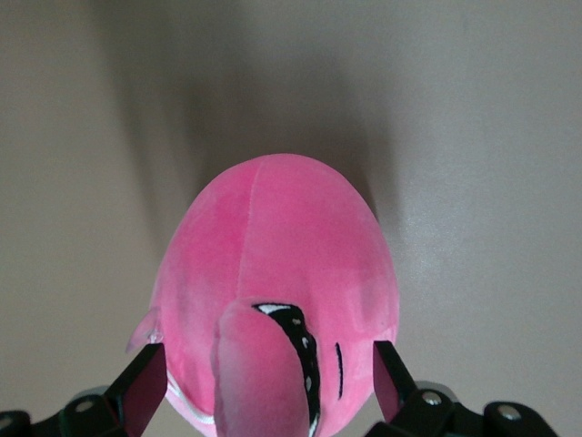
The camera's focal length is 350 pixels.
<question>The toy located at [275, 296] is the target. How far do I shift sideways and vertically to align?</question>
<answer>right by 0.003m, up by 0.028m</answer>
